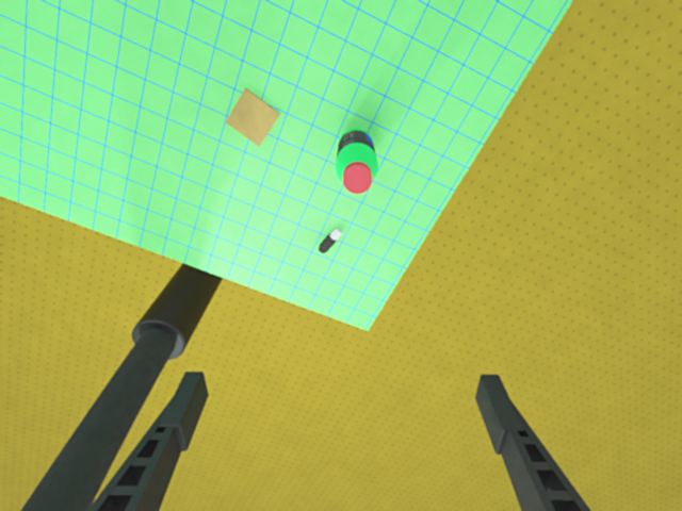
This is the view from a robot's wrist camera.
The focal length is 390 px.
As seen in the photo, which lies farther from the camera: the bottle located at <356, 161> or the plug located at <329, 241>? plug
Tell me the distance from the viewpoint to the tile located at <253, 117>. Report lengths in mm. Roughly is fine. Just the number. 493
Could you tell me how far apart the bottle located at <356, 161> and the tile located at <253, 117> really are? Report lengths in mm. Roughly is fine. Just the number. 179
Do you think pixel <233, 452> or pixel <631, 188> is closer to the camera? pixel <631, 188>
